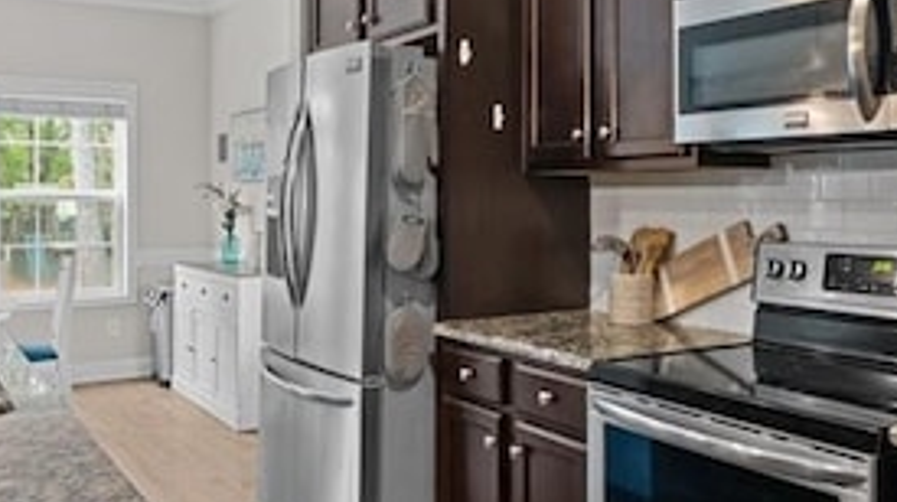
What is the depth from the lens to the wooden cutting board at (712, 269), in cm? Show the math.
Edges: (656, 297), (756, 247)
Real size across the view ≈ 33.3 cm
Size in the image = √((756 − 656)² + (297 − 247)²) = 112 px
Focal length ≈ 950 px
Distance = focal length × real size / size in the image = 950 × 33.3 / 112 = 282.5 cm
